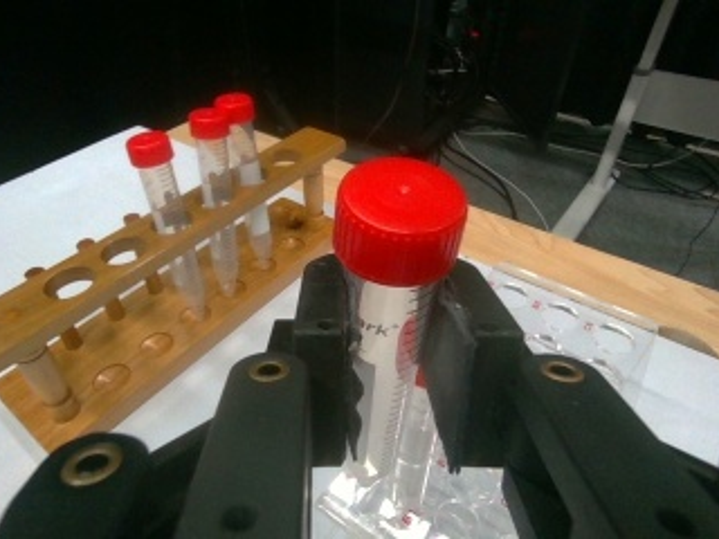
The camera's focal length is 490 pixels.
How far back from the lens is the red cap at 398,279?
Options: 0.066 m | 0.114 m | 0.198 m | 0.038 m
0.066 m
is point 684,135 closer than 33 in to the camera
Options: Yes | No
No
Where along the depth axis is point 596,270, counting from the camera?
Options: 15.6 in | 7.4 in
15.6 in
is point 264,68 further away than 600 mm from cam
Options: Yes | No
Yes
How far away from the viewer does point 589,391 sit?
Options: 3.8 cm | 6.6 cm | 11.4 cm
6.6 cm
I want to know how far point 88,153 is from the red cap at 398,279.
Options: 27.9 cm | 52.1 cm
52.1 cm
